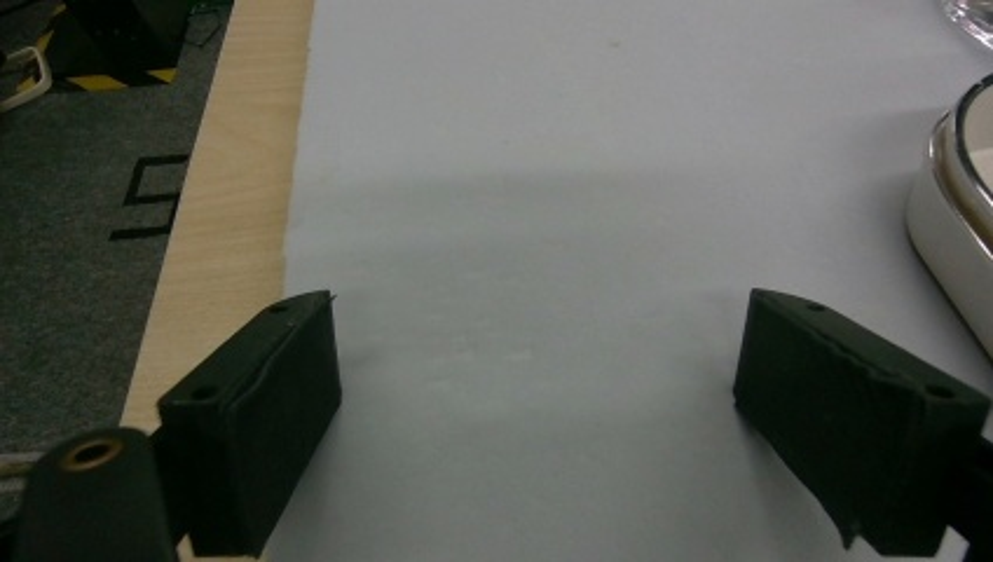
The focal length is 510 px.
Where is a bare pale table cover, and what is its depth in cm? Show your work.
Pixel: (563, 235)
Endpoints: (286, 281), (930, 281)
Apparent span = 930 − 286 = 644 px
Real span ≈ 14.5 cm
Depth = focal length × real span ÷ apparent span = 510 × 14.5 ÷ 644 = 11.5 cm
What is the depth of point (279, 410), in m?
0.070
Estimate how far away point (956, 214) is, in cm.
9.7
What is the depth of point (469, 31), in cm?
16.1
